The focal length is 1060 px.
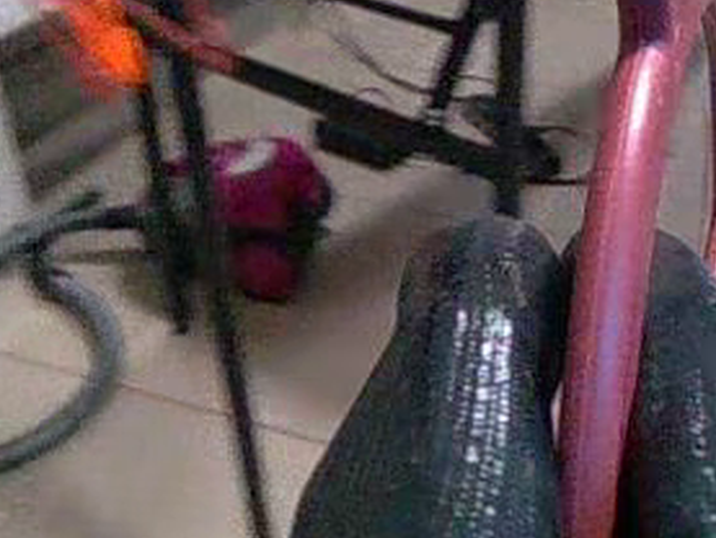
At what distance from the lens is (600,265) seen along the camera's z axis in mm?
71

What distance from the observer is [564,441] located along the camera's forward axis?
67 mm

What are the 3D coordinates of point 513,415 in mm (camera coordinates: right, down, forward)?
(10, 9, 64)

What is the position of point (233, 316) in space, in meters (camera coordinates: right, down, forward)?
(-0.092, 0.034, 0.810)

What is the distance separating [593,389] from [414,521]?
0.015m

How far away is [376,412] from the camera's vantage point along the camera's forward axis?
0.227 ft

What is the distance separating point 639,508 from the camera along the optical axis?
6.4 centimetres

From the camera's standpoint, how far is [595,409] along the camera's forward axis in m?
0.066

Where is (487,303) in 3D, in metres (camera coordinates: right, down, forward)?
(0.009, 0.002, 0.073)

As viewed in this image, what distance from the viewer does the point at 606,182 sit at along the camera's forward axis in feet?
0.246

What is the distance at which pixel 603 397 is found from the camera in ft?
0.219

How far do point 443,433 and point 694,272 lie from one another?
0.028 metres

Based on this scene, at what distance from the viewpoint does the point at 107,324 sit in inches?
52.84

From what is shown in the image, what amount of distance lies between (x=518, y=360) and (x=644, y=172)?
0.018 metres

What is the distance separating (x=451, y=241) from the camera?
0.267 ft
